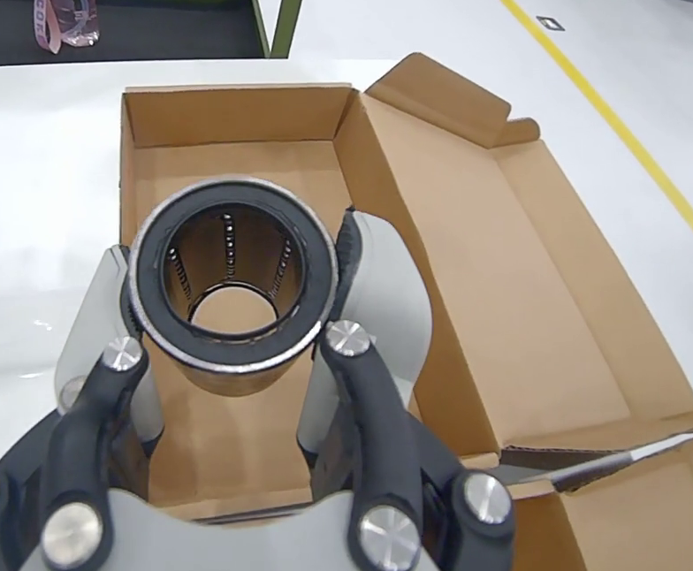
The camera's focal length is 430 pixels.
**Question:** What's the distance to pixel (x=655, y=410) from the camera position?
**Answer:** Around 16.3 inches

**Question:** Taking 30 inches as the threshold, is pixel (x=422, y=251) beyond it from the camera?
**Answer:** No

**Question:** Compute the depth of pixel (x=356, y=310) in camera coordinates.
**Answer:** Around 4.1 inches

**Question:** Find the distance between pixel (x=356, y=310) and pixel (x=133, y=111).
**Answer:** Around 13.2 inches

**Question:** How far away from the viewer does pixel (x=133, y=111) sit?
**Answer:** Around 13.0 inches

